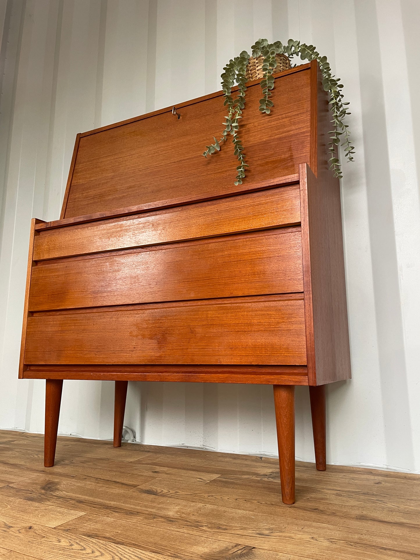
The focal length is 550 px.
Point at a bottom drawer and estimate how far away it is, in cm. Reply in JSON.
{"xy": [172, 334], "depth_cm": 160.8}
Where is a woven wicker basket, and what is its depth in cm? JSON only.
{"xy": [258, 66], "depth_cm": 189.0}
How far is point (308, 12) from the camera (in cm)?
218.7
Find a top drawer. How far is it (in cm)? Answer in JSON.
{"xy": [174, 225], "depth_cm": 166.0}
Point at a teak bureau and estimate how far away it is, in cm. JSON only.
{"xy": [197, 261], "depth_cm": 160.7}
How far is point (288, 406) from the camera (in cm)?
144.6
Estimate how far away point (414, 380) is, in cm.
178.6
